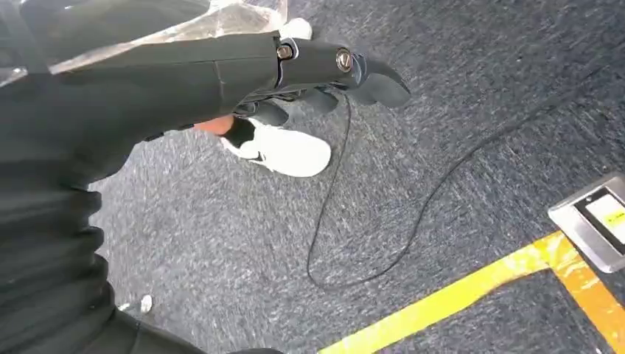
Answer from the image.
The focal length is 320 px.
Input: Hey, which is nearer the camera, the point at (559, 341) or the point at (297, 307)? Reply in plain English.
Output: The point at (559, 341) is nearer the lens.
Input: distance camera the point at (404, 318)
(Unit: inches) Reply in plain English.
Output: Depth: 22.7 in.
Input: How far away from the viewer does the point at (200, 172) sit in inches? Reply in plain English.
Output: The camera is 39.0 in from the point at (200, 172).
Input: Depth reading at the point at (282, 209) in inches? Reply in plain English.
Output: Its depth is about 31.0 in.
Input: Of the point at (278, 209) and the point at (536, 237), which lies nearer to the camera? Reply in plain English.
Output: The point at (536, 237) is nearer.
Input: Judging from the image, how far is the point at (282, 209) from the point at (278, 209) in inches? Reply in plain English.
Output: My estimate is 0.5 in.
